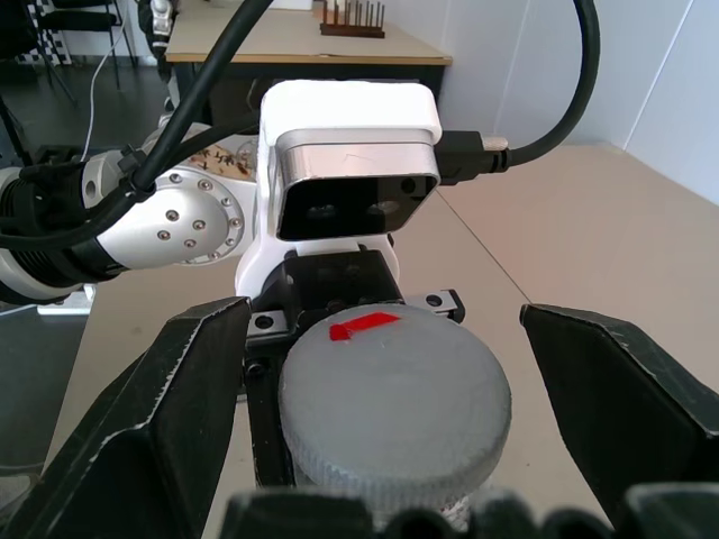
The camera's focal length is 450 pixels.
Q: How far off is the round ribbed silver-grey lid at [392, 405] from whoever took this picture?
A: Around 8.5 cm.
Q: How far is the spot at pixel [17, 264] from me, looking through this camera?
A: Around 21.1 cm.
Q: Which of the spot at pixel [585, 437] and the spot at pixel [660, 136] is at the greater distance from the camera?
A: The spot at pixel [660, 136].
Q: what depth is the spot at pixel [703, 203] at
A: Around 67.0 cm.
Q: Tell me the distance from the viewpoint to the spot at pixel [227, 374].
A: Around 8.3 cm.
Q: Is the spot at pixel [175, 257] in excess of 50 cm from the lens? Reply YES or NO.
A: NO.
